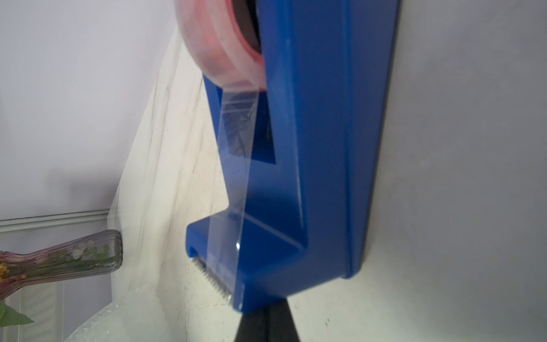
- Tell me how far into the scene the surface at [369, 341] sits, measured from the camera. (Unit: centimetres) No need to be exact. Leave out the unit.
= 10
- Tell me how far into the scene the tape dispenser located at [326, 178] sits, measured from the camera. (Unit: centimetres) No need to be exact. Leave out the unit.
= 8
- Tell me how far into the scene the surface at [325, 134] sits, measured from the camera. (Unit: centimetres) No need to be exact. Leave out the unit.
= 7
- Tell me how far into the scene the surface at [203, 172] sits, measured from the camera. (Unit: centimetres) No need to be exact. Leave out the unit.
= 22
